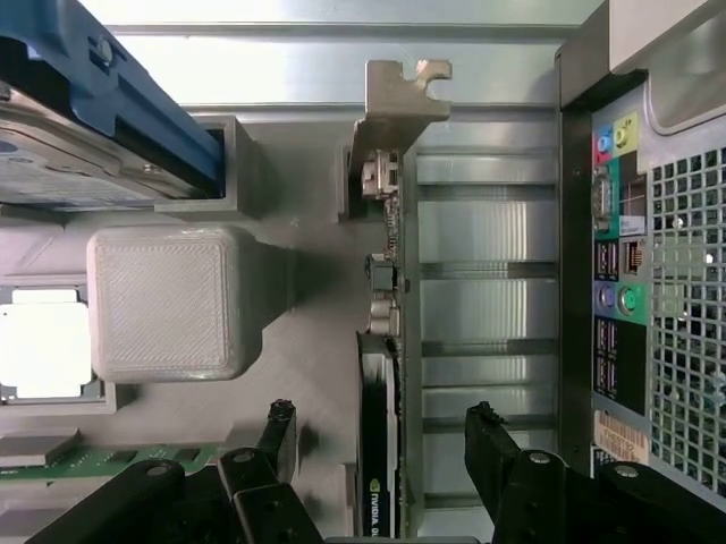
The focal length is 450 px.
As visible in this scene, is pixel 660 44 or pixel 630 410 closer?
pixel 660 44

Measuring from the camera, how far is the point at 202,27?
22.0 centimetres

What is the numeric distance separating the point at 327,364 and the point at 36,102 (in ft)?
0.543

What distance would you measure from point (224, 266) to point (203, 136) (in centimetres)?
10.1

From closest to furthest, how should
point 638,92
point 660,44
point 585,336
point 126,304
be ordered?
point 126,304 < point 660,44 < point 638,92 < point 585,336

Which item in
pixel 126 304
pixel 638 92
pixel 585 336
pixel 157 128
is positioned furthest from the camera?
pixel 585 336

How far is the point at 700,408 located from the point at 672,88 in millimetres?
114

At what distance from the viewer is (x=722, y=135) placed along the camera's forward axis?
0.454 feet

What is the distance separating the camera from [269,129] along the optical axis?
0.218 m

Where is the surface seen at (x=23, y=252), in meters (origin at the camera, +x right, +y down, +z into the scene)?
(-0.163, -0.012, 0.213)

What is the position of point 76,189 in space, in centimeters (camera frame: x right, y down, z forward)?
(-10.1, -3.1, 15.7)

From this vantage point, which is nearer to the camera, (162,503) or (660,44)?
(162,503)

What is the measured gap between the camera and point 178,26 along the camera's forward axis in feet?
0.721

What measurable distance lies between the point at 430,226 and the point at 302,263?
0.067 m

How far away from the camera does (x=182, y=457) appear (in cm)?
20.6

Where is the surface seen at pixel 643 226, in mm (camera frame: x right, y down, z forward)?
(111, -20, 175)

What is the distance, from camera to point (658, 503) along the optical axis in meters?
0.082

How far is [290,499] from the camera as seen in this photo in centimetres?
8.2

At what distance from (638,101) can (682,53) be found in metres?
0.022

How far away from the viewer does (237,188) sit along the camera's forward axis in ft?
0.590

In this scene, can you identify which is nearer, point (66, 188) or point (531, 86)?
point (66, 188)

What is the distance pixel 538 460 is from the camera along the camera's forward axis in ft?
0.325
